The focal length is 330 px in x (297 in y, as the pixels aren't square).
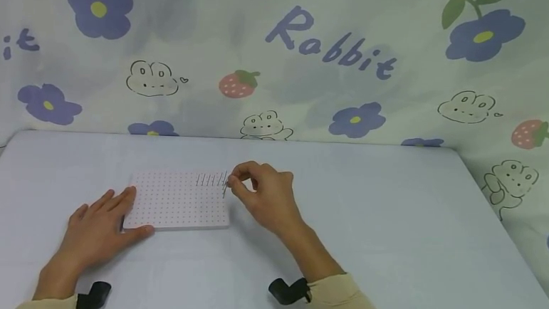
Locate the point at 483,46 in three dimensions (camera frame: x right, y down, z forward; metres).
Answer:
(0.355, -0.205, 0.575)

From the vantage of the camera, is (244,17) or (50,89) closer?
(244,17)

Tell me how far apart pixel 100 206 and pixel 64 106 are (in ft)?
0.777

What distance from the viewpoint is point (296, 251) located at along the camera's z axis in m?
0.471

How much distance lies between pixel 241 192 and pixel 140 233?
7.70 inches

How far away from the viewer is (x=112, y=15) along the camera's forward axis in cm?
44.4

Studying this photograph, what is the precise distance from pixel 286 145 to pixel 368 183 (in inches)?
7.96

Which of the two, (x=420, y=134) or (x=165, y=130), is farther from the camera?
(x=420, y=134)

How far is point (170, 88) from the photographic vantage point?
1.957 ft

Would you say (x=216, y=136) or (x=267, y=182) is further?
(x=216, y=136)

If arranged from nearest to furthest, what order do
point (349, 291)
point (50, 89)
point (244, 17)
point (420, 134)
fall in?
1. point (349, 291)
2. point (244, 17)
3. point (50, 89)
4. point (420, 134)

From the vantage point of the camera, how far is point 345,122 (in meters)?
0.736

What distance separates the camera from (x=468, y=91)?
0.661 meters

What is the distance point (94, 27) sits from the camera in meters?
0.460

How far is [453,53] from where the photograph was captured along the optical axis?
1.944ft

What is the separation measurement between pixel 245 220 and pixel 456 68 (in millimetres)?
496

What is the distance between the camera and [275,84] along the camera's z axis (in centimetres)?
62.1

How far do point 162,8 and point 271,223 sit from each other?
1.262ft

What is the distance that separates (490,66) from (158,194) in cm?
65.0

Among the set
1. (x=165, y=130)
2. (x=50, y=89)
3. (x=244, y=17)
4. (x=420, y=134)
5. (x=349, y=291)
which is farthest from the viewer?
(x=420, y=134)

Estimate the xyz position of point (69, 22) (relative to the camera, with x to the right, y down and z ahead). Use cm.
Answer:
(-31.6, -22.5, 47.4)

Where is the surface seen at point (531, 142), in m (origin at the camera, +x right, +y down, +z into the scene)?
(0.493, -0.027, 0.672)

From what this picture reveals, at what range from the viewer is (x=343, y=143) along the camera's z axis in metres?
0.806
